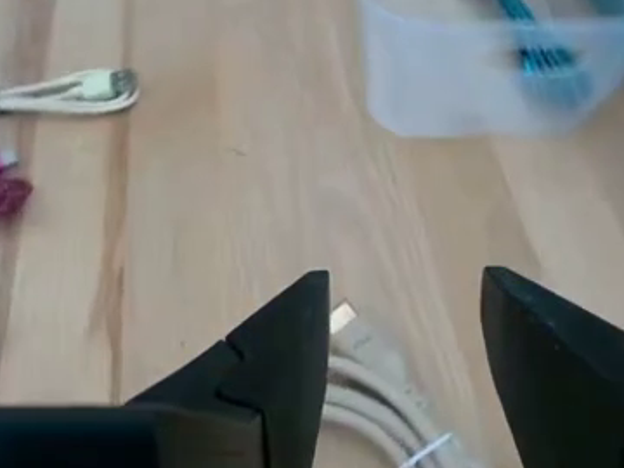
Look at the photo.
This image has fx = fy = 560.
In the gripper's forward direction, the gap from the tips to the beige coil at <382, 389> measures 0.09 meters.
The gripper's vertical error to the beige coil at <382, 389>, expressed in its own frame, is 0.10 meters down.
